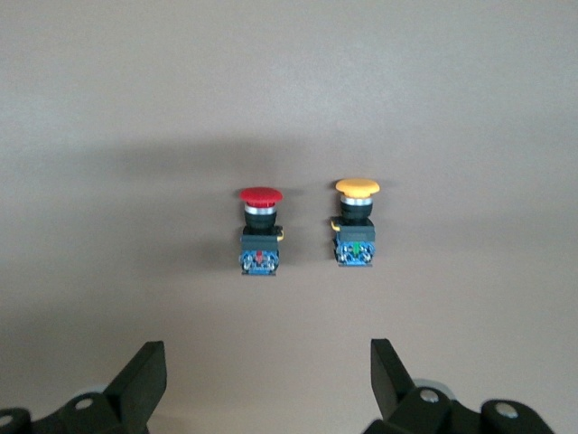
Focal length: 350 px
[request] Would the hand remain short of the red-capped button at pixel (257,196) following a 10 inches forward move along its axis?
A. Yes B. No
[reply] B
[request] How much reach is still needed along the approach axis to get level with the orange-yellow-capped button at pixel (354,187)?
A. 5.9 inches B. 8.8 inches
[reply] A
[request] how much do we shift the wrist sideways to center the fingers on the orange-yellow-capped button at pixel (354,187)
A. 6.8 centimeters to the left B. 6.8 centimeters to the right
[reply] B
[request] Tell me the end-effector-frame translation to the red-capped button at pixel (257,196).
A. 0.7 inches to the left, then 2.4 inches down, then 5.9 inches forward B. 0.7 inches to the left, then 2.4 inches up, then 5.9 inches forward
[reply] B
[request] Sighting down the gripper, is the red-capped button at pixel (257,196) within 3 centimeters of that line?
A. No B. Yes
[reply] A
